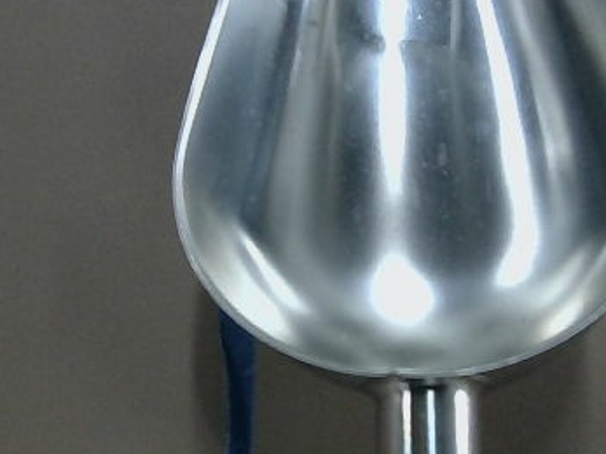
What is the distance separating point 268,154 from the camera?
18.7cm

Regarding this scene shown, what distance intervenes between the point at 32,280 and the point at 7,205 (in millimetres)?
22

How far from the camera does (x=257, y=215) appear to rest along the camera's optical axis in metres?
0.182

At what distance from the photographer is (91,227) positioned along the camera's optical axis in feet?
0.720

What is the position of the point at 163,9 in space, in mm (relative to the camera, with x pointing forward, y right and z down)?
(231, -38, -60)

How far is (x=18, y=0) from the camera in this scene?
0.237m

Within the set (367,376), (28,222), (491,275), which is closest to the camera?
(367,376)

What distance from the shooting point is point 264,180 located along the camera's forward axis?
0.185 m

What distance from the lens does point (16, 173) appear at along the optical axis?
0.225 metres

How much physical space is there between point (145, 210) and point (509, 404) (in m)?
0.107

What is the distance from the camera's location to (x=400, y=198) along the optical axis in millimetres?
180

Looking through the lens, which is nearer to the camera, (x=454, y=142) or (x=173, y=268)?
(x=454, y=142)

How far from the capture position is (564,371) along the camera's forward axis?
19.6 cm

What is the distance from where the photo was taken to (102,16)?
0.763 feet

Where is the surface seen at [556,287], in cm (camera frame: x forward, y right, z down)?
(16.8, 5.4, 1.3)

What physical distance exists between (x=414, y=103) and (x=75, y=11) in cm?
10.5

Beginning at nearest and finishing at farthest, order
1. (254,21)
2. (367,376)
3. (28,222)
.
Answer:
(367,376), (254,21), (28,222)

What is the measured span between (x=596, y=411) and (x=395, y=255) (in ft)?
0.220

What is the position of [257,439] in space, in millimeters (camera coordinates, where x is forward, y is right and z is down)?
(201, -11, 53)

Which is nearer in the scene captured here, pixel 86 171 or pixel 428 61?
pixel 428 61

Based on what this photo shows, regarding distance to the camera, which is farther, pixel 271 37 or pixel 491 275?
pixel 271 37

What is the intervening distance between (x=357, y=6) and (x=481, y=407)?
0.339 feet
